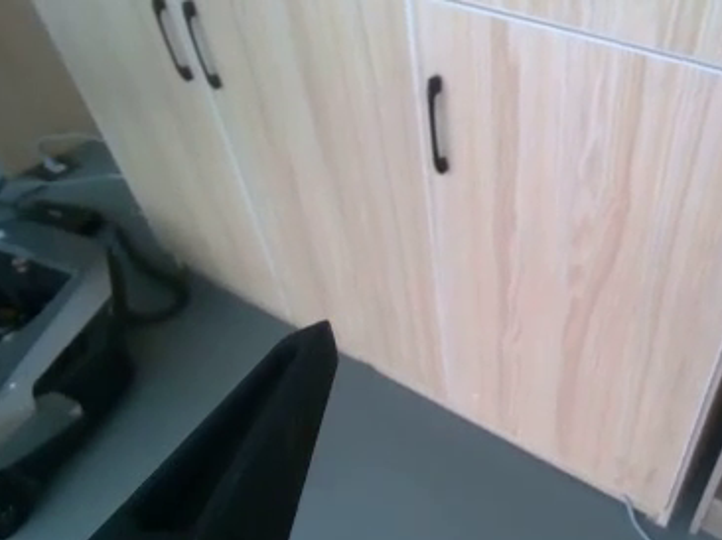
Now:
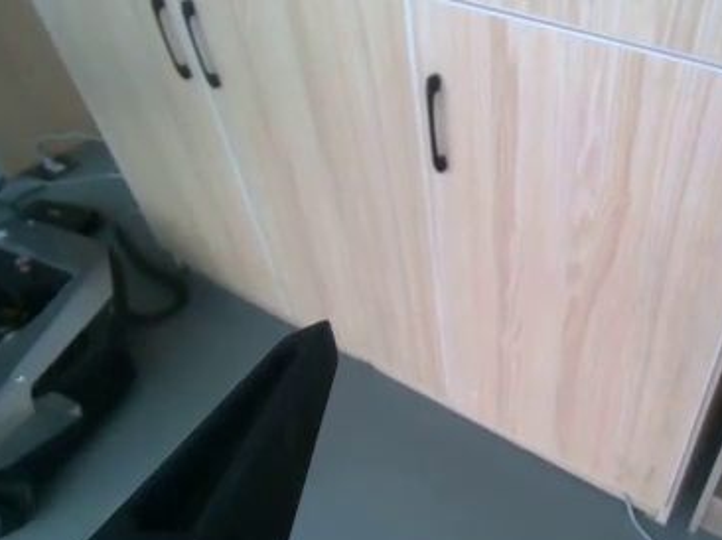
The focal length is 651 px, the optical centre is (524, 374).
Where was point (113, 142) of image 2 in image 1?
[114, 143]
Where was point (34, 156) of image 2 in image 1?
[35, 156]
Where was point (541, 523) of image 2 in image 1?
[541, 525]
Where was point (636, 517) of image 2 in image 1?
[636, 519]
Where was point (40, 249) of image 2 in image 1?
[38, 250]
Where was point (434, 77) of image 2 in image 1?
[436, 79]
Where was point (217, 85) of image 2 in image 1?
[219, 86]
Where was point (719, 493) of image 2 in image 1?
[719, 495]
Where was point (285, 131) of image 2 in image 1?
[285, 132]
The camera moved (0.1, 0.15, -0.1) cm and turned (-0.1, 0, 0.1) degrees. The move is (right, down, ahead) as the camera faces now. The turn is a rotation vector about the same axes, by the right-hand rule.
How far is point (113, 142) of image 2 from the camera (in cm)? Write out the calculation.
Match in image 1: (114, 143)
Lens distortion: small
With the camera's turn undone = (114, 143) rotated by (0.1, 0, -0.1) degrees = (113, 142)
Parallax in x = 113 - 113 = 0 px, too small to triangulate
Depth ≈ 122.6 cm
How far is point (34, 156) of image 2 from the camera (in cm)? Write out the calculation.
Match in image 1: (35, 156)
Lens distortion: small
With the camera's turn undone = (35, 156) rotated by (0.1, 0, -0.1) degrees = (34, 156)
Parallax in x = 34 - 34 = 0 px, too small to triangulate
Depth ≈ 170.2 cm
